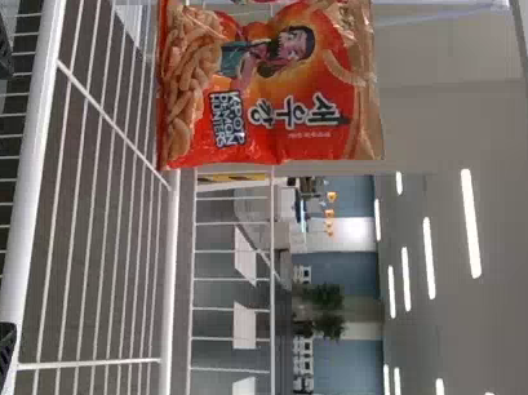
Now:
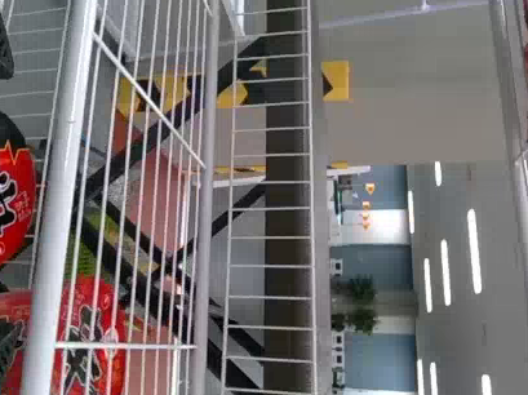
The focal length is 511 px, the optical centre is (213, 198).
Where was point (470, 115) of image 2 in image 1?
[429, 127]
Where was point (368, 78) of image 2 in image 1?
hidden
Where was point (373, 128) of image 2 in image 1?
hidden
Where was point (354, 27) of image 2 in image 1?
hidden
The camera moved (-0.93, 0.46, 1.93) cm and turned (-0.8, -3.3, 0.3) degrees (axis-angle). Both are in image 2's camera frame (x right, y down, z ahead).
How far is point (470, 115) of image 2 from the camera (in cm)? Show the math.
Same point in image 1: (429, 127)
Lens distortion: small
With the camera's turn undone = (429, 127) rotated by (0.8, 3.3, -0.3) degrees = (465, 116)
Shift in x = 465 - 470 = -5 px, too small to triangulate
Estimated depth ≈ 168.0 cm
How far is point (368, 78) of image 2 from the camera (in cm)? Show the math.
Same point in image 1: hidden, so can't triangulate
Estimated depth ≈ 153.3 cm
